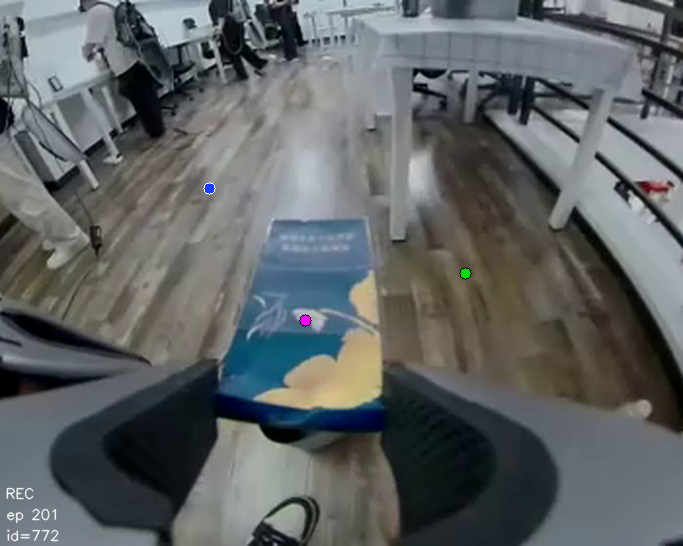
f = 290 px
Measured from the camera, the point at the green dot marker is 103 cm away.
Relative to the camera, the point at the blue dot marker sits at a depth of 152 cm.
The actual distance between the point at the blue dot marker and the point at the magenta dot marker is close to 167 cm.
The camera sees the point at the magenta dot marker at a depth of 11 cm.
